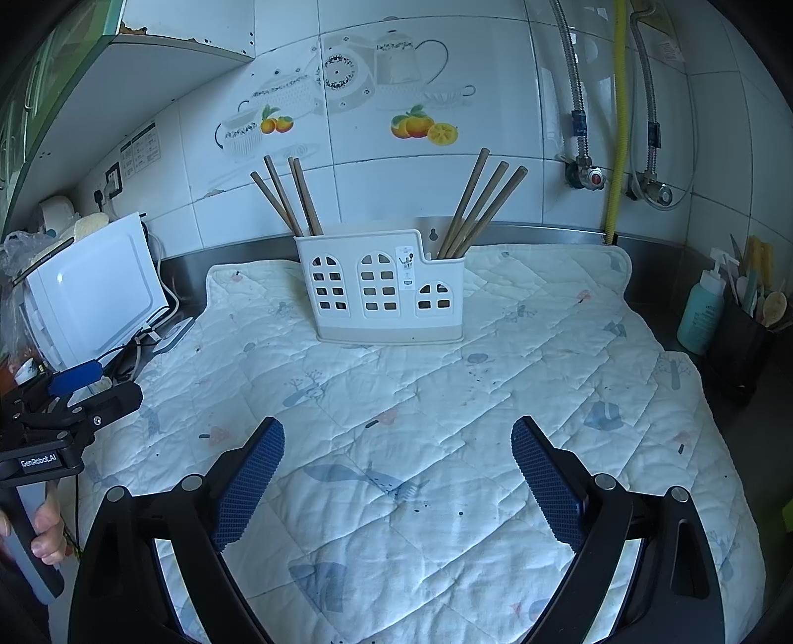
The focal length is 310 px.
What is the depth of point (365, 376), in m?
0.330
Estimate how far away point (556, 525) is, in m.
0.063
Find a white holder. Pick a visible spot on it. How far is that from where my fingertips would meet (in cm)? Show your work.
Where the fingertips would meet: pixel (398, 421), depth ≈ 12.9 cm
White holder: pixel (372, 285), depth ≈ 34.0 cm
Forward = object depth - fingertip depth = 34.0 - 12.9 = 21.1 cm
Right of the fingertips ≈ -2.6 cm
Down from the fingertips ≈ -9.5 cm
Straight-line distance = √(forward² + right² + down²) = √(21.1² + (-2.6)² + (-9.5)²) = 23.3 cm
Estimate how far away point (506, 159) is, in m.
0.380
